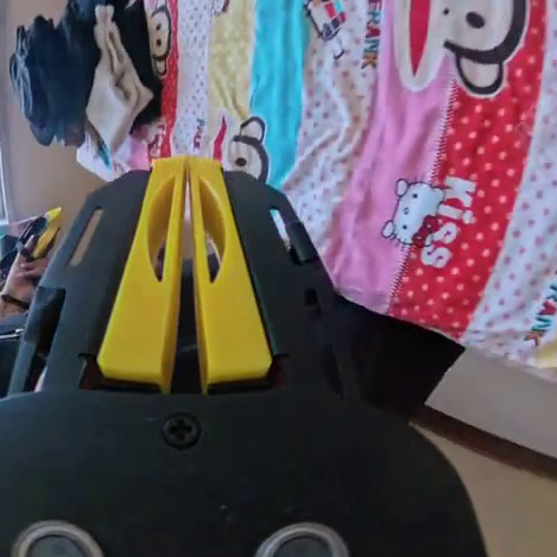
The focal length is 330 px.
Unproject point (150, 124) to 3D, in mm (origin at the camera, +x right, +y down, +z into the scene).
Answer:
(-280, -339, 644)

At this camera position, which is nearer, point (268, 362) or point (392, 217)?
point (268, 362)

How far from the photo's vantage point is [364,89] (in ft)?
1.179

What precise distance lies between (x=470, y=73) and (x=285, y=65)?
0.822 ft

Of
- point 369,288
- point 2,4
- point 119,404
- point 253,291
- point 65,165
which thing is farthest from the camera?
point 65,165

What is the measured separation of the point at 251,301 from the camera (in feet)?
0.255

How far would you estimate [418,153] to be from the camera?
348mm

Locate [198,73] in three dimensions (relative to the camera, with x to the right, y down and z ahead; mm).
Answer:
(-130, -363, 502)

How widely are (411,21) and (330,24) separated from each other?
4.40 inches

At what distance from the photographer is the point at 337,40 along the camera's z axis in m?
0.348

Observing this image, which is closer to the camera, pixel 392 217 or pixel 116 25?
pixel 392 217

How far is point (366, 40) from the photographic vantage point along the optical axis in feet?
1.069

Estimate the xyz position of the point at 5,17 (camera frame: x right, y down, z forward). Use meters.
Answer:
(-1.058, -0.995, 0.711)

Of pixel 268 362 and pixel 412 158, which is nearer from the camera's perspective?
pixel 268 362

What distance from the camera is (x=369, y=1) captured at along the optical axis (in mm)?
297

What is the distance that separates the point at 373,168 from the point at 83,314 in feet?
1.280

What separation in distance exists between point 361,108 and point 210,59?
0.293 meters

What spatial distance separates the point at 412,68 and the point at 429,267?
0.218 meters

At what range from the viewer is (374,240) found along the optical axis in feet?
1.352

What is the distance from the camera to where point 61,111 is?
58.5 cm

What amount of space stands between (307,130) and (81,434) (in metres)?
0.445

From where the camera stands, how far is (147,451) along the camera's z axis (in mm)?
49

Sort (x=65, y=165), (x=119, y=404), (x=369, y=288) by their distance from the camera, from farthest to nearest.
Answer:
(x=65, y=165)
(x=369, y=288)
(x=119, y=404)
